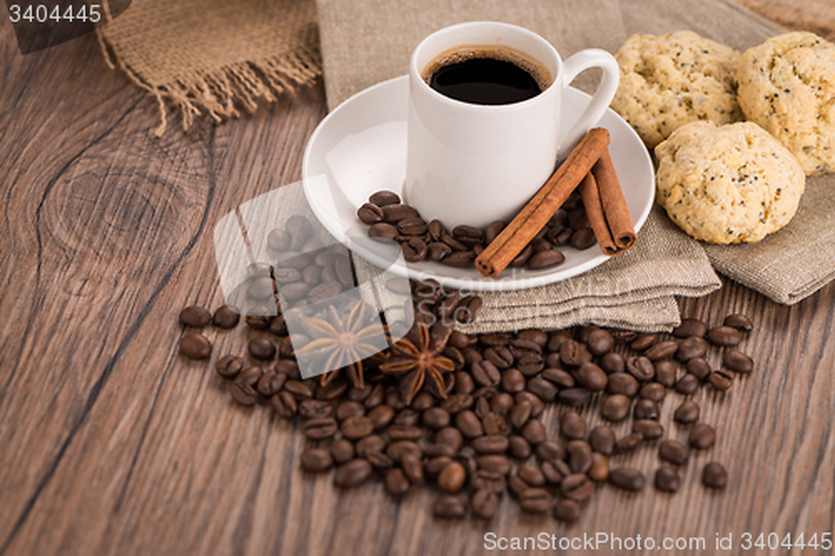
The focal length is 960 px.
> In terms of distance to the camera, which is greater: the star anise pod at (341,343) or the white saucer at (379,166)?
white saucer
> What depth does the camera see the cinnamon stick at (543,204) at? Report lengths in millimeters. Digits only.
352
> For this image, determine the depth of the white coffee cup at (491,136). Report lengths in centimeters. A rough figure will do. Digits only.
33
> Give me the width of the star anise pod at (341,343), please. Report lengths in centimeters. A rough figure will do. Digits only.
3
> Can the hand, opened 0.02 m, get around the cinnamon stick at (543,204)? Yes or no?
yes
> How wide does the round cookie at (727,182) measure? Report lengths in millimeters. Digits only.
55
